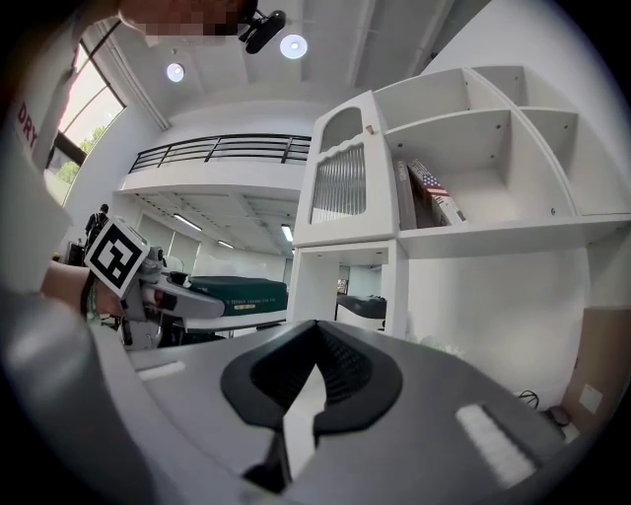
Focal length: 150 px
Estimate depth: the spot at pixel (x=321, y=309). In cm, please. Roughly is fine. roughly 50 cm
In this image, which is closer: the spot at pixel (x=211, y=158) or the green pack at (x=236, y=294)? the green pack at (x=236, y=294)
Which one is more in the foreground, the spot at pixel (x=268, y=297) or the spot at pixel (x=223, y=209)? the spot at pixel (x=268, y=297)
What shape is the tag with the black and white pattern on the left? The patterned tag is square.
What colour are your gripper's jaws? Black
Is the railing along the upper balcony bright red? No, the railing along the upper balcony is black.
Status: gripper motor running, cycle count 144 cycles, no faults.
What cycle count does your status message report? 144 cycles
